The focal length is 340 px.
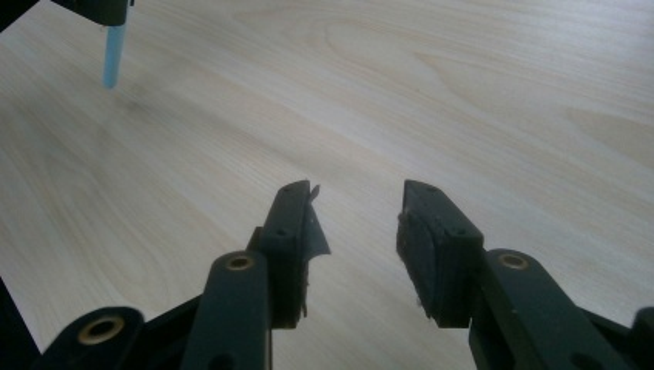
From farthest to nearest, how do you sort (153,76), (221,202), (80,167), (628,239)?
(153,76) → (80,167) → (221,202) → (628,239)

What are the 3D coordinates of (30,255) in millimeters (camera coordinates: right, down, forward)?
(-208, 49, 233)

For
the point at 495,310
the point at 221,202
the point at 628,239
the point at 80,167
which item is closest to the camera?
the point at 495,310

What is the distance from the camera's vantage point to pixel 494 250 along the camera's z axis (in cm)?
7.2

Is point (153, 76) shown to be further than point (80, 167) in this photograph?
Yes

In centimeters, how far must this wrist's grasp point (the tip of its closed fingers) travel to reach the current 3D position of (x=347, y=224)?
6.1

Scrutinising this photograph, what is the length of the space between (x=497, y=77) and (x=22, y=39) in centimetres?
53.4

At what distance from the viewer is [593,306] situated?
12.6 cm

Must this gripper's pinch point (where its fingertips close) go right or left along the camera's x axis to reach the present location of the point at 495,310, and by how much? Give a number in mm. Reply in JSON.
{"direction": "right", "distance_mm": 23}

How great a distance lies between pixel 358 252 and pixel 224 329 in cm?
11.6

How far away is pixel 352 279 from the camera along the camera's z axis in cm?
15.9

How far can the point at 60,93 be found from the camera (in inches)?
12.72

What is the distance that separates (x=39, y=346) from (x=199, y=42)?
247 millimetres

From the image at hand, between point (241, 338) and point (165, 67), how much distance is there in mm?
298

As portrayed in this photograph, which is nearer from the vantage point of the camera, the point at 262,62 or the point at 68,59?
the point at 262,62

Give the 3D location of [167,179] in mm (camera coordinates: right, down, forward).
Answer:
(-108, -4, 227)

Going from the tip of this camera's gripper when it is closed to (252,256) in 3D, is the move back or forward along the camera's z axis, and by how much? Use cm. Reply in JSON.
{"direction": "back", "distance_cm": 4.2}

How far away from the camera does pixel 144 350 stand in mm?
57

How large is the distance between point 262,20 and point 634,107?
253 millimetres

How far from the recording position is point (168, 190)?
0.222 meters

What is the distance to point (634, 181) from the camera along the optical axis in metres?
0.141

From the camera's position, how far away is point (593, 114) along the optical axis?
0.160 metres

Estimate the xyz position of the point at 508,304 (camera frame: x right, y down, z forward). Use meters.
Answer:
(0.032, 0.021, 0.058)

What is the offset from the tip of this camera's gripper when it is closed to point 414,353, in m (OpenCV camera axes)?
(0.027, 0.063, 0.025)

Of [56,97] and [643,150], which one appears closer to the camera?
[643,150]

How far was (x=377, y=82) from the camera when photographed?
210 millimetres

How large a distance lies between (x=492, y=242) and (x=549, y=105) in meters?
0.080
